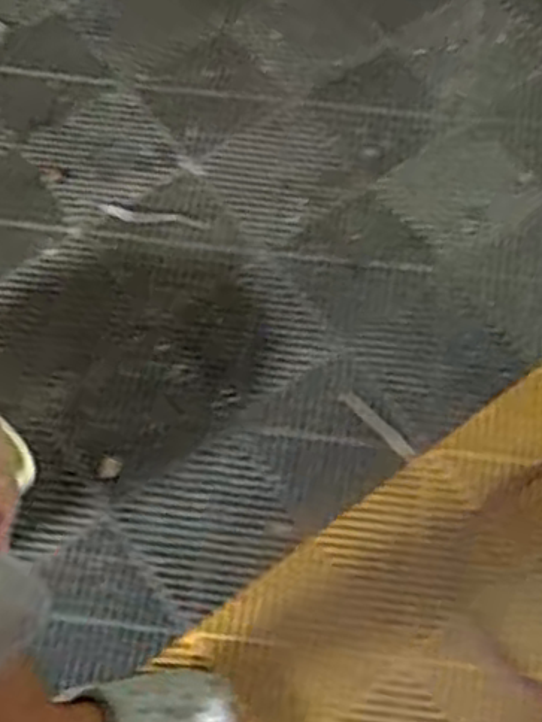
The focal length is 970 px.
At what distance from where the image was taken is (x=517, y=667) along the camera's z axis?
120.3cm

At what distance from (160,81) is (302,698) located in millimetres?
989

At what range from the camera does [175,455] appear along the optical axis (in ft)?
4.451

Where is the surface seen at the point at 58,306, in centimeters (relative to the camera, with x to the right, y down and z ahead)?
(-30.7, -8.0, 146.8)

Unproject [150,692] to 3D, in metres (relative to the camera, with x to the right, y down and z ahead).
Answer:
(-0.145, 0.405, 1.209)

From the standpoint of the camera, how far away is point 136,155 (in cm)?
156.3

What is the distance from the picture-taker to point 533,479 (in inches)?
50.77

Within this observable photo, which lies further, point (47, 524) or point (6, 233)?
point (6, 233)

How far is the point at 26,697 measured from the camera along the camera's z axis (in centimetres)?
116.5

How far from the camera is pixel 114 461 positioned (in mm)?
1359

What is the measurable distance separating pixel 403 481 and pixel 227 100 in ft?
2.315

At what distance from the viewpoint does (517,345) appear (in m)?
1.359

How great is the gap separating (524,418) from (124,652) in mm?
617

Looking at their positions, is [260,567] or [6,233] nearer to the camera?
[260,567]

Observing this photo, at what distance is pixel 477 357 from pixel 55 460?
23.65 inches

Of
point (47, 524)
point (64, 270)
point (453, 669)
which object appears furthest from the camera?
point (64, 270)

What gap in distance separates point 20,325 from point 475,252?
679mm

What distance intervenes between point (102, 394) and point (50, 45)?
24.22 inches

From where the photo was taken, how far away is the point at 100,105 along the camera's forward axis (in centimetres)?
158.9

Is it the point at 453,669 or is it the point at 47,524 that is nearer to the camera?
the point at 453,669

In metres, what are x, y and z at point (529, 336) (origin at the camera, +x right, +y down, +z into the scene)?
(0.371, -0.035, 1.356)

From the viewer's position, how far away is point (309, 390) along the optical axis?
1.372 metres

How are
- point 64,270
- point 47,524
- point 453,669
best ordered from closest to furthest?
point 453,669 → point 47,524 → point 64,270
